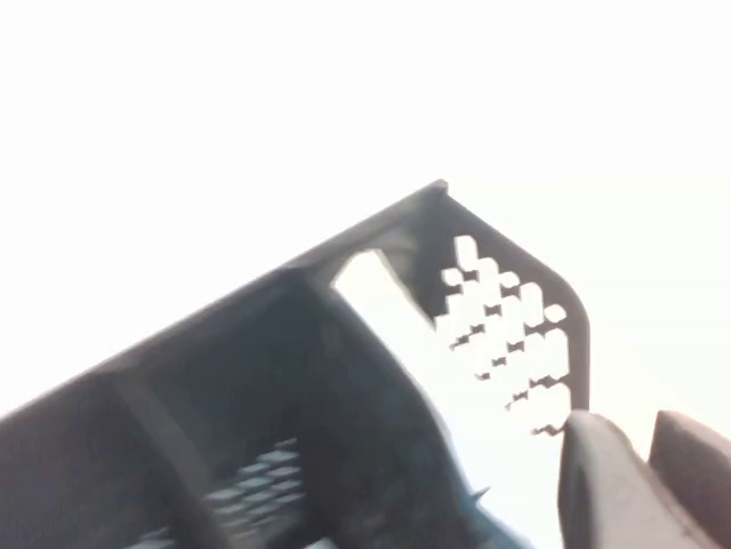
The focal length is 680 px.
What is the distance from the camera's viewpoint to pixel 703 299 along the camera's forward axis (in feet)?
2.152

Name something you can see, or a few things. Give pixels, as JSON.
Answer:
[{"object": "white slab", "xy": [383, 309]}]

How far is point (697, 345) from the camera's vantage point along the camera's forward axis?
618 millimetres

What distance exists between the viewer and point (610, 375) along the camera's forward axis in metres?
0.594

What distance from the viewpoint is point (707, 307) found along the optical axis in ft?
2.131

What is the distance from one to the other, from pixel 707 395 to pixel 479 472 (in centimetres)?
21.2

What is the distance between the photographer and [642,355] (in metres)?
0.610

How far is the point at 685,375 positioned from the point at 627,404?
6.5cm

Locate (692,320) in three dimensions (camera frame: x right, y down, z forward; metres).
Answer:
(0.301, 0.040, 0.637)

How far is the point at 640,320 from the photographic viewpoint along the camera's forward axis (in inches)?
25.04

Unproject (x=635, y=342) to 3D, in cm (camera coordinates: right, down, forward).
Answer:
(24.1, 5.9, 61.8)

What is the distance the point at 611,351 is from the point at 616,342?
0.012m

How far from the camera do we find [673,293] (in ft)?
2.166

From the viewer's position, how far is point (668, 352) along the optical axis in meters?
0.612

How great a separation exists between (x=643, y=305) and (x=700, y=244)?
0.374 ft
